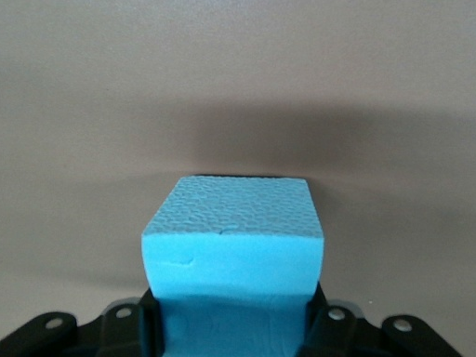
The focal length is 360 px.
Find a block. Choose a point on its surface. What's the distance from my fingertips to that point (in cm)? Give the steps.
Where the fingertips would meet: at (241, 281), depth: about 16.4 cm
Block: at (232, 244), depth: about 11.6 cm
Forward = object depth - fingertip depth = 11.6 - 16.4 = -4.8 cm
Right of the fingertips: about 0.0 cm
Down from the fingertips: about -2.9 cm
Distance = sqrt(forward^2 + right^2 + down^2) = sqrt((-4.8)^2 + 0.0^2 + (-2.9)^2) = 5.6 cm
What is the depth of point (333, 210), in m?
0.188
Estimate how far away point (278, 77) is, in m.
0.169
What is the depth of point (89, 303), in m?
0.204
